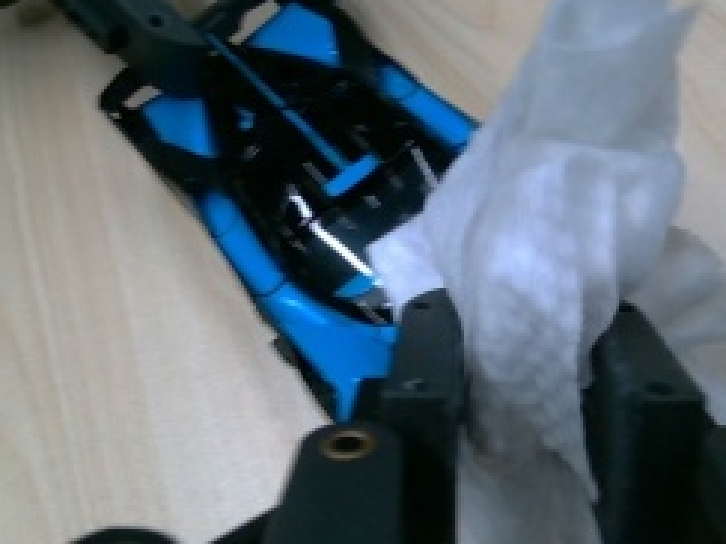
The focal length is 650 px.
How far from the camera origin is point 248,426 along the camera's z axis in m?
0.150

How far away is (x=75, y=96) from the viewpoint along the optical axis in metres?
0.246

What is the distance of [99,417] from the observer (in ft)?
0.538

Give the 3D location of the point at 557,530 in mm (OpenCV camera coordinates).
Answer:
(24, 32, 75)

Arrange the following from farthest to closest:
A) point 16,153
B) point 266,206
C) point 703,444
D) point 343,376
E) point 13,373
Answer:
1. point 16,153
2. point 13,373
3. point 266,206
4. point 343,376
5. point 703,444

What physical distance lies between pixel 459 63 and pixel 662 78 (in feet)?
0.403

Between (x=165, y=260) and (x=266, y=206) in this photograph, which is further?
(x=165, y=260)

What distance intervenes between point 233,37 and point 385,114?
0.054 m

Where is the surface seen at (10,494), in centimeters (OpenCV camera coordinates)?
(-8.1, 5.2, 16.0)

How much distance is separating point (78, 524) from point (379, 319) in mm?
82

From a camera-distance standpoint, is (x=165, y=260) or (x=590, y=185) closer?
(x=590, y=185)

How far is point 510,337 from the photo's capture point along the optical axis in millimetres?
76

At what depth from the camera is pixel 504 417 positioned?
7.7cm

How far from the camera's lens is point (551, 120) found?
8.0cm

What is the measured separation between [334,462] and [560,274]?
34mm

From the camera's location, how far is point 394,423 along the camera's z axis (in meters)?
0.070

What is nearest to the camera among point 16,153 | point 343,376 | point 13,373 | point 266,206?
point 343,376

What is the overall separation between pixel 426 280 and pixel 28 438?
0.121 metres

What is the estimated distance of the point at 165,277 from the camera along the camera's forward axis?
0.183m

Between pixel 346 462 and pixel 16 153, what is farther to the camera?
pixel 16 153

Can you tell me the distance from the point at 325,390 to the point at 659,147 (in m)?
0.078

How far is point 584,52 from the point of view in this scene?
7.7cm

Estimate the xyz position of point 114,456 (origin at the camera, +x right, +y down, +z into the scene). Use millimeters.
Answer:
(-56, 43, 157)
